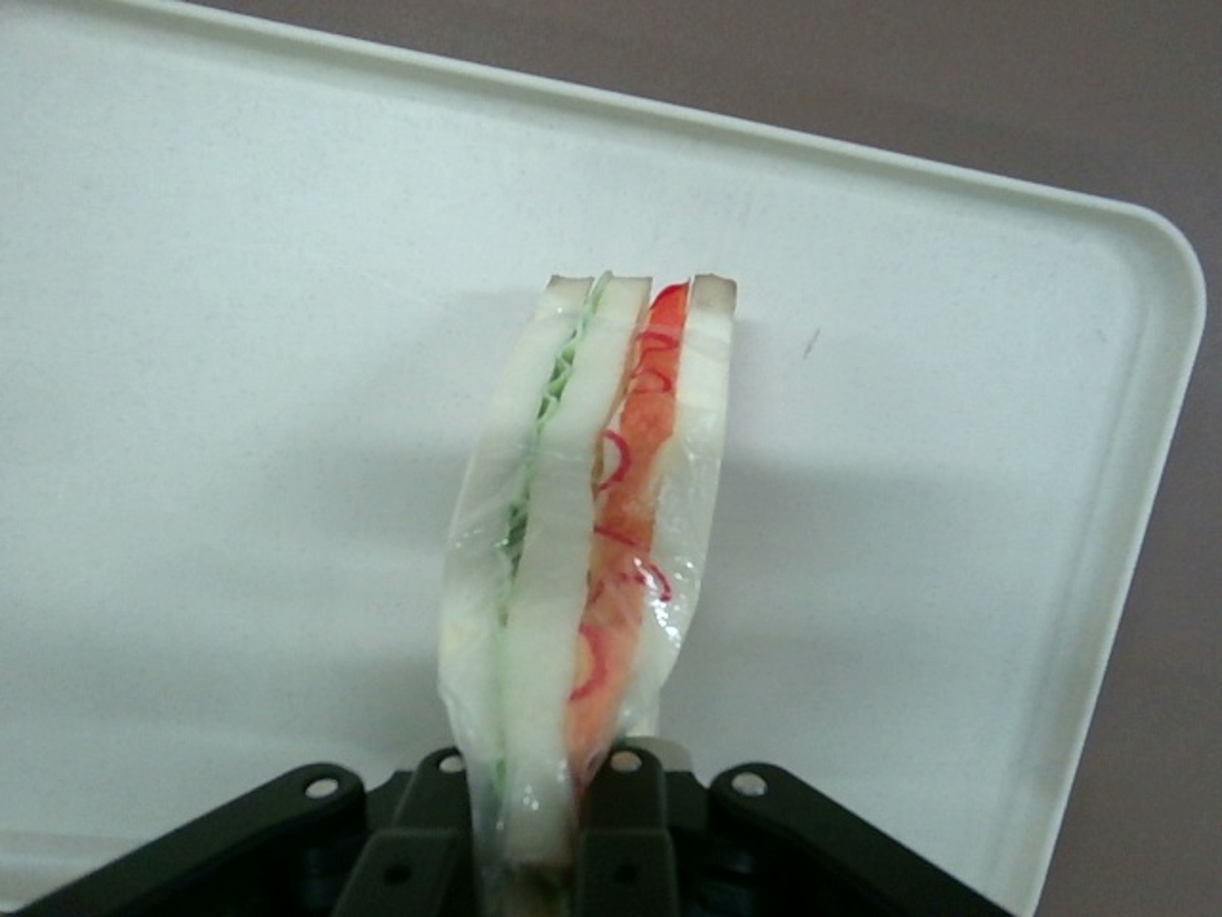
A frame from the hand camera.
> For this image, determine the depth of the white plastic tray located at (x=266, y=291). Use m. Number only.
0.211
